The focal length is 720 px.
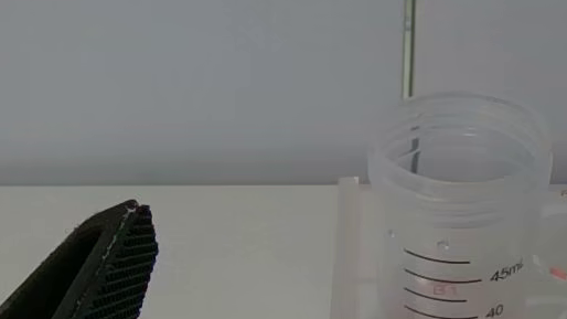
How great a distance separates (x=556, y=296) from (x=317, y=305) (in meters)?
0.09

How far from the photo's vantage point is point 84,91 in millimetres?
311

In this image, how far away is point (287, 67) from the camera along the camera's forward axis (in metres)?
0.30

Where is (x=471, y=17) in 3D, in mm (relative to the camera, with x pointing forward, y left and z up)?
(278, -73, 54)

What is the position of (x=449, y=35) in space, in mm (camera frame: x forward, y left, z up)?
(283, -66, 48)

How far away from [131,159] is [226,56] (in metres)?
0.07

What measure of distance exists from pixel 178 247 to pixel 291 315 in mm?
59

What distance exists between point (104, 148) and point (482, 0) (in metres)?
0.17

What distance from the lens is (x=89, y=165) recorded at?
1.088ft

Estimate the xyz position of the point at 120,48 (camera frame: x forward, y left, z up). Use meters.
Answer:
(0.299, 0.062, 0.043)

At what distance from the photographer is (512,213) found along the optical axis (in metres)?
0.11

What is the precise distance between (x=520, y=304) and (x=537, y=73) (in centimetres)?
18.3

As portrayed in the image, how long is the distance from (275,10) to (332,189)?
7.8 centimetres

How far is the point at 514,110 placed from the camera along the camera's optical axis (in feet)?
0.98

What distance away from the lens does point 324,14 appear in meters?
0.28

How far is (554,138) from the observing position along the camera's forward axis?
303 mm

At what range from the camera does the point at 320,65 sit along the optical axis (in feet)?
0.97

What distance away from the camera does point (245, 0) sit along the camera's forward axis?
283mm
